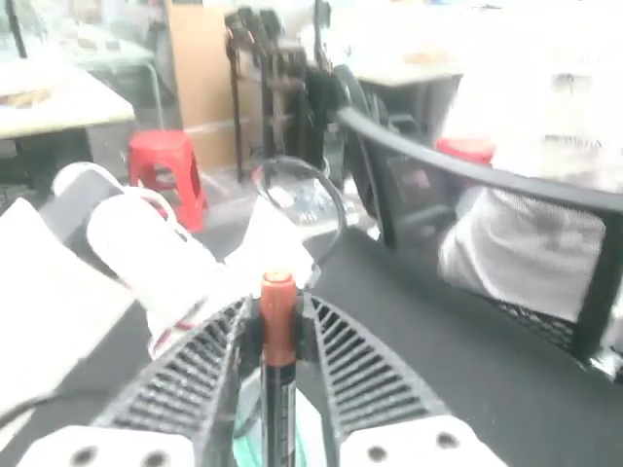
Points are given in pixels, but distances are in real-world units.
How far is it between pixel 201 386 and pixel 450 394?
411 millimetres

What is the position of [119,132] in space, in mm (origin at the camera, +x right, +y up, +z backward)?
(-1010, 504, -2196)

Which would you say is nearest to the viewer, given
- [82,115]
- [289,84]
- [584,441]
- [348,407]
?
[348,407]

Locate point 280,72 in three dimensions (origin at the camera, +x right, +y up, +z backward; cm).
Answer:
(-18.2, 71.5, -194.6)

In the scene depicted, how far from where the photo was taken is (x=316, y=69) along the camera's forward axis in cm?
188.3

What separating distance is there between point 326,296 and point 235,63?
186.1 centimetres

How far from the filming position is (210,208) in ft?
6.90

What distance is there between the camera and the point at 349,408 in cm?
8.4

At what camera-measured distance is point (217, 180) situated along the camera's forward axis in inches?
92.37

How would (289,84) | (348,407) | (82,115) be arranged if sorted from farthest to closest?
(289,84) → (82,115) → (348,407)

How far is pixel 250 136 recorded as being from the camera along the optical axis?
93.78 inches

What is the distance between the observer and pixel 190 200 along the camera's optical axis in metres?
1.84

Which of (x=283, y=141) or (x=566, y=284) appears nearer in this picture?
(x=566, y=284)

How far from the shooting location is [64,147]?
1.31 m

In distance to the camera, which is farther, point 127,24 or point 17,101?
point 127,24

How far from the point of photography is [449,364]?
47.7 cm

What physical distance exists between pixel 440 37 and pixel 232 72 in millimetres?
999

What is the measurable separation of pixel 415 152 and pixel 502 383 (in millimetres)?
297

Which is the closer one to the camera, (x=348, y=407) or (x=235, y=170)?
(x=348, y=407)

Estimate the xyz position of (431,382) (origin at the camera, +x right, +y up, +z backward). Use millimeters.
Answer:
(114, -155, -457)

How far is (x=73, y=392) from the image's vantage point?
0.44 meters

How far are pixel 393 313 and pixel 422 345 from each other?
2.22 inches

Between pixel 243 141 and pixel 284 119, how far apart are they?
0.41m
